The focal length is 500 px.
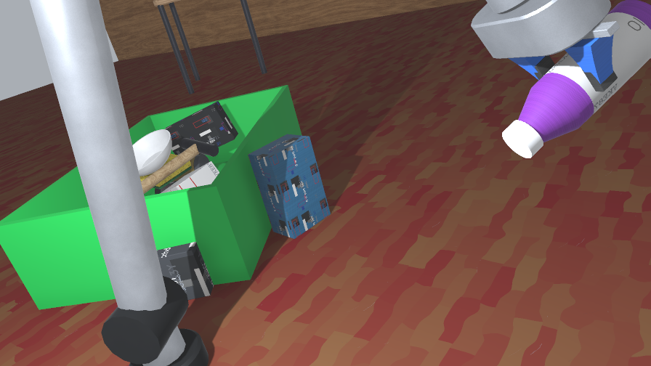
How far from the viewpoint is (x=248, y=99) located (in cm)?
128.8

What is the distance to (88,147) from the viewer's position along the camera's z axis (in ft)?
1.58

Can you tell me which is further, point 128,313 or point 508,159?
point 508,159

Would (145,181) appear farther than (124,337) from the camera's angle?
Yes

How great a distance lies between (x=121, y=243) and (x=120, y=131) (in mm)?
122

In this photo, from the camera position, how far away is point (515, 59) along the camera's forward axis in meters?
0.43

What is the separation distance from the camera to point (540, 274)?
0.64m

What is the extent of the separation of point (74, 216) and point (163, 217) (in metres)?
0.15

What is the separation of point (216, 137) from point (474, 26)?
3.009ft

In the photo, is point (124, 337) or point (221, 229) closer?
point (124, 337)

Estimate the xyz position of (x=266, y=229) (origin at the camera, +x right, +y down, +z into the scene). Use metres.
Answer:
(-0.109, 0.086, 0.917)

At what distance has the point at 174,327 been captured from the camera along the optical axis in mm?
601

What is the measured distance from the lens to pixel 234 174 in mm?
811

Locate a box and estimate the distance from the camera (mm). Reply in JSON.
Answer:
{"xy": [290, 184], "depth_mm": 862}

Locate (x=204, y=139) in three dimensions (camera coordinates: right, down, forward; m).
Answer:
(-0.302, -0.110, 1.240)

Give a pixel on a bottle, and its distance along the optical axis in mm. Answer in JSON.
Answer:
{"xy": [573, 89], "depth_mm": 379}

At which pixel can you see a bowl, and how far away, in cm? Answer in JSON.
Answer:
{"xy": [152, 150], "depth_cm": 115.2}

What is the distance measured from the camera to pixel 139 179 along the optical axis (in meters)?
0.53

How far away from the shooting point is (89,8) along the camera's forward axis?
1.442 ft

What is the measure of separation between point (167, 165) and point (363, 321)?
63.8 centimetres
